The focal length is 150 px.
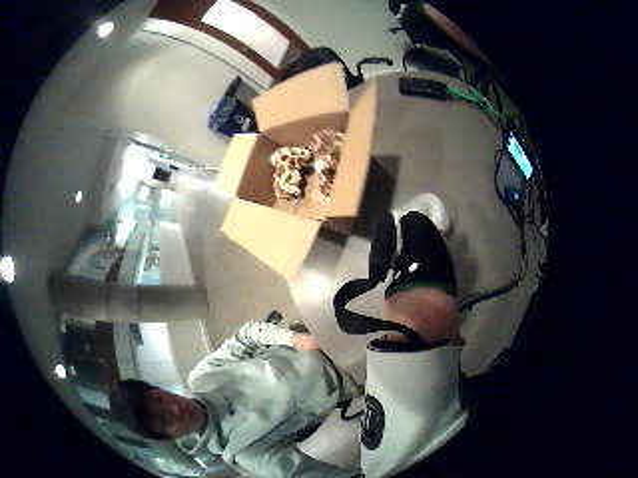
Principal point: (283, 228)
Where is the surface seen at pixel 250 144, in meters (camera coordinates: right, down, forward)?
(-0.096, -0.248, 0.412)

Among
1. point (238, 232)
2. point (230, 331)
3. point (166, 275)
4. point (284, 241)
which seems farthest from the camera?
point (166, 275)

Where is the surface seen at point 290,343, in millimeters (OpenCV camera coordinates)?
(26, 421, 479)

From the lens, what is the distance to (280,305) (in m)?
1.44

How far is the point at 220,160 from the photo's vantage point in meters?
2.25

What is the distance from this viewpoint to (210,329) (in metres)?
2.23

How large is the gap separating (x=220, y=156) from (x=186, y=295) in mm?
2373

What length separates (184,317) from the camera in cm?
207.2

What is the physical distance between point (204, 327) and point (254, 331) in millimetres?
2599

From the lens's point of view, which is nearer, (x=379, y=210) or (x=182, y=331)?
(x=379, y=210)

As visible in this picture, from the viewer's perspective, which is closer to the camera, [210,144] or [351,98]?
[351,98]

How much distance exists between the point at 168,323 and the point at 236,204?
3008mm

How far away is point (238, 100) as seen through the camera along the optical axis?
1768mm

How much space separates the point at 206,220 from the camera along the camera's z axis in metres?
2.87

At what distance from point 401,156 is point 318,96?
0.748 feet

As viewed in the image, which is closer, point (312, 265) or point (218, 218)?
point (312, 265)

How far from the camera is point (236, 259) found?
2012 mm

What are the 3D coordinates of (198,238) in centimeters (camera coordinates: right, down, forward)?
(-178.0, 19.8, 299.9)

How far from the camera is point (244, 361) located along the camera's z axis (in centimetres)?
44.9

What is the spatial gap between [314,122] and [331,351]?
0.55 metres

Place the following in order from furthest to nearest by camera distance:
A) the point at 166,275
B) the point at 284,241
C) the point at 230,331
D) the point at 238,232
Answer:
the point at 166,275
the point at 230,331
the point at 238,232
the point at 284,241

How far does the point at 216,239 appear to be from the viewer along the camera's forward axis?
2461 mm

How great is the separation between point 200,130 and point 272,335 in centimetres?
252.3
